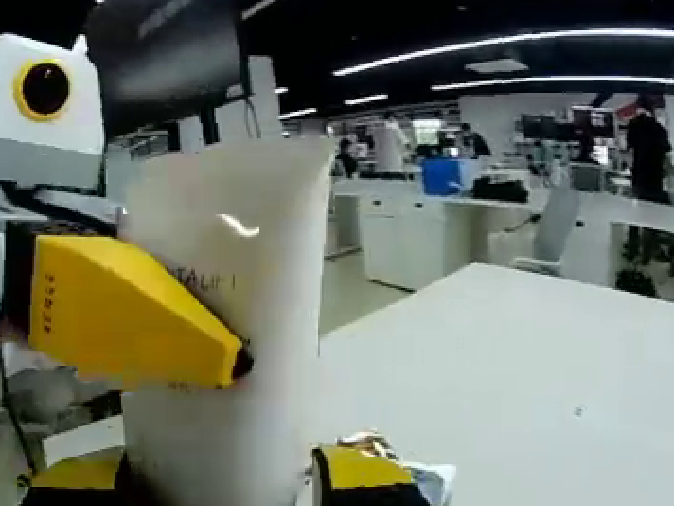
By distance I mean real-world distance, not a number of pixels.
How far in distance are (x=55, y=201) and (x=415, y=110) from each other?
638.1 cm

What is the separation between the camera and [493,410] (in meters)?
0.505

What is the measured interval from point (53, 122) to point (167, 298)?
0.381 feet

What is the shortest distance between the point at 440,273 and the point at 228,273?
9.299 feet

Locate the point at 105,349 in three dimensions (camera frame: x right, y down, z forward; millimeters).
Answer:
(-42, 18, 63)

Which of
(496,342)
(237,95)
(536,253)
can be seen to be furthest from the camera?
(536,253)

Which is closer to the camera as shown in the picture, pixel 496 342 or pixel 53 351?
pixel 53 351

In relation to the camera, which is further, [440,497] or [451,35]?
[451,35]

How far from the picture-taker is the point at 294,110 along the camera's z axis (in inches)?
218.79

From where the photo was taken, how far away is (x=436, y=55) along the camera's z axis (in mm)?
5013

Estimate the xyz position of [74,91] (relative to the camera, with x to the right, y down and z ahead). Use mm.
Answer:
(-103, -70, 130)

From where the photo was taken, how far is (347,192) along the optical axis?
3433 mm

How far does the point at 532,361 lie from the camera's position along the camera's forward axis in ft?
2.028

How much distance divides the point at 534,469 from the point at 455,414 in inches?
5.94

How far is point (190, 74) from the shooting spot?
0.555 metres

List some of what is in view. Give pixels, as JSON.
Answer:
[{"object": "white tube", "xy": [220, 389]}]

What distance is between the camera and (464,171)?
9.431 feet

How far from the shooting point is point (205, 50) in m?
0.521
